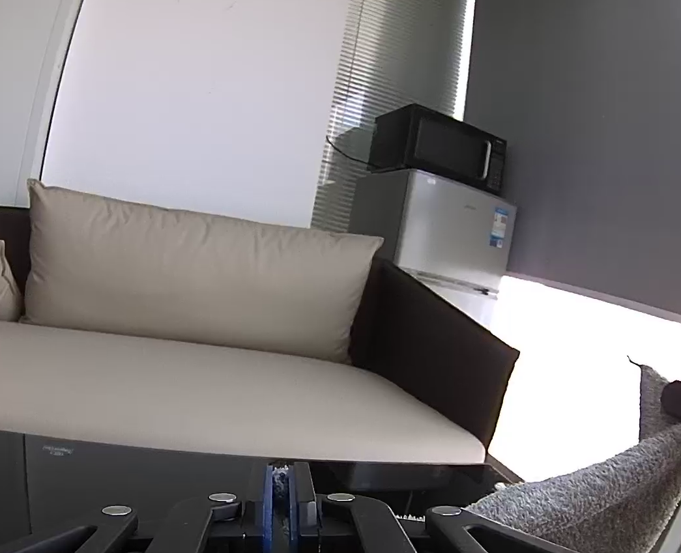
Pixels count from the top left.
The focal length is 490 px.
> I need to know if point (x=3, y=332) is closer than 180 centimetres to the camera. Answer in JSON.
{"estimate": true}
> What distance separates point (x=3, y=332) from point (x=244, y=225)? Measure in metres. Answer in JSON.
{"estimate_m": 0.683}
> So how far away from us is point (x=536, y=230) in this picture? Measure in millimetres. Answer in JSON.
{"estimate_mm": 1701}
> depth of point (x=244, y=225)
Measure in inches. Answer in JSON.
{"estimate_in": 51.8}
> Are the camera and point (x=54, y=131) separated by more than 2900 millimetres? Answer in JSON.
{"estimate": false}
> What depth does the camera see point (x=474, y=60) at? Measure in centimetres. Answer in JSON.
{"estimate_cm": 221.9}
